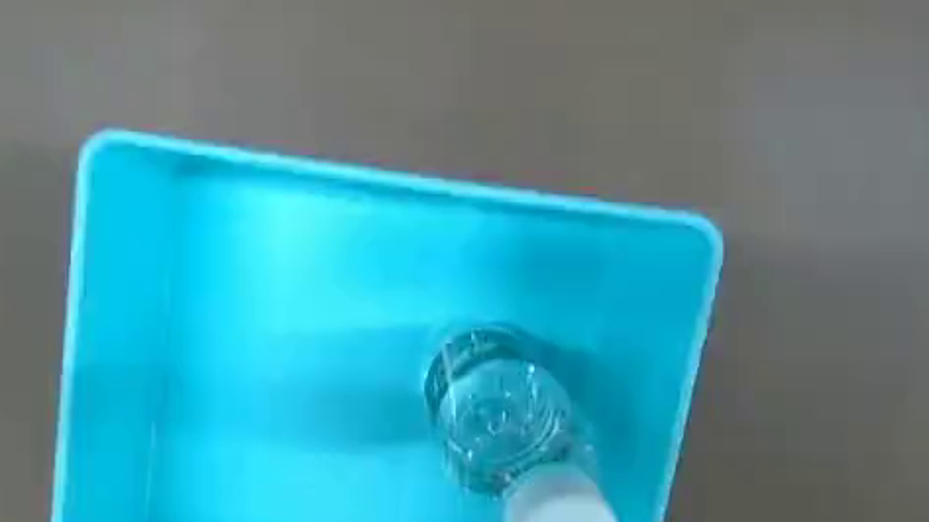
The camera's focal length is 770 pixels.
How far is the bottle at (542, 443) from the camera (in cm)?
30.3
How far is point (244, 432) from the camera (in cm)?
39.7
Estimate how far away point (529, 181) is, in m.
0.377
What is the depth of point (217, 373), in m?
0.392
